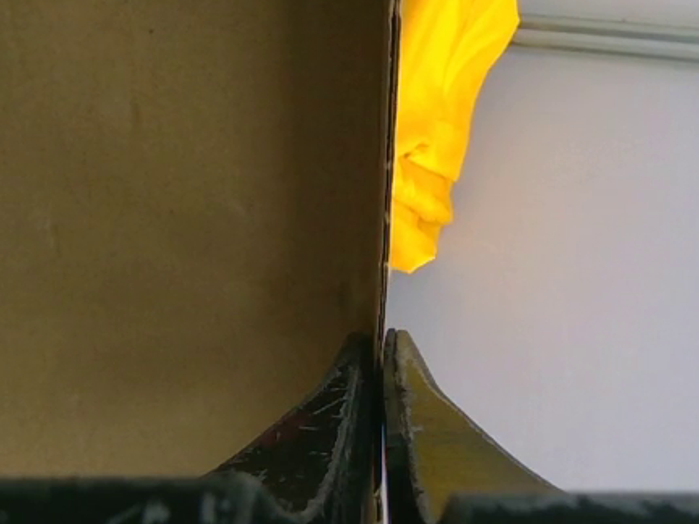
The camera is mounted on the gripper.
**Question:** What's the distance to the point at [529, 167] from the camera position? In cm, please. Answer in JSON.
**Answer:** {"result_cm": 70.6}

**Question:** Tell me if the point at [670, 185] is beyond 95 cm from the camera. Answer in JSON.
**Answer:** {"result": false}

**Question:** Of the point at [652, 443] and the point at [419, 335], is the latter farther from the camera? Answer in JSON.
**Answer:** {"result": true}

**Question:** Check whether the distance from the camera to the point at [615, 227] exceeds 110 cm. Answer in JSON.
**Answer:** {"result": false}

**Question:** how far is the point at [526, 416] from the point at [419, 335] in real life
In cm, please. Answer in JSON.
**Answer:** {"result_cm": 12.5}

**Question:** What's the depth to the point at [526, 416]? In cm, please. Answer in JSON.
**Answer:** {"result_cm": 62.2}

